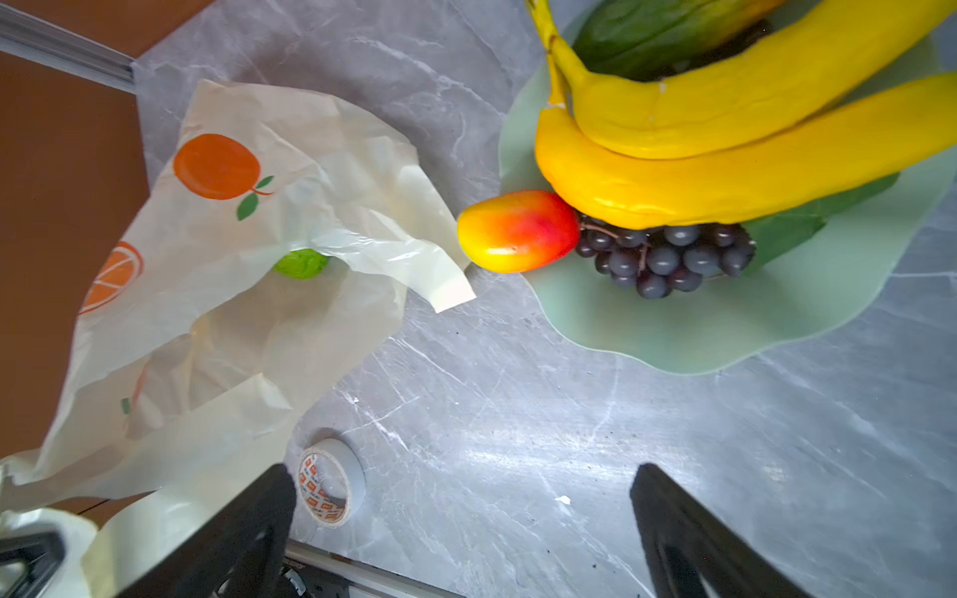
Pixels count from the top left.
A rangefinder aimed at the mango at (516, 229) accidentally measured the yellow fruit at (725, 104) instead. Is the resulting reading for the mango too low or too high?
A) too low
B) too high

A

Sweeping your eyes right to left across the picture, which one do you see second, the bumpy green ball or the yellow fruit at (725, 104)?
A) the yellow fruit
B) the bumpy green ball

B

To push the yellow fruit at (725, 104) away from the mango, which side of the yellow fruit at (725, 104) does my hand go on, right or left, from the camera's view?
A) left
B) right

A

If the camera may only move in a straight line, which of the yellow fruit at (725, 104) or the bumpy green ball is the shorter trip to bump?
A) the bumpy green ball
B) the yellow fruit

B

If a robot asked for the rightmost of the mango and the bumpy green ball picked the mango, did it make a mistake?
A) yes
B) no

B

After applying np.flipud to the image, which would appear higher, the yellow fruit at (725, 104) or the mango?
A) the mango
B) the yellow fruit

A

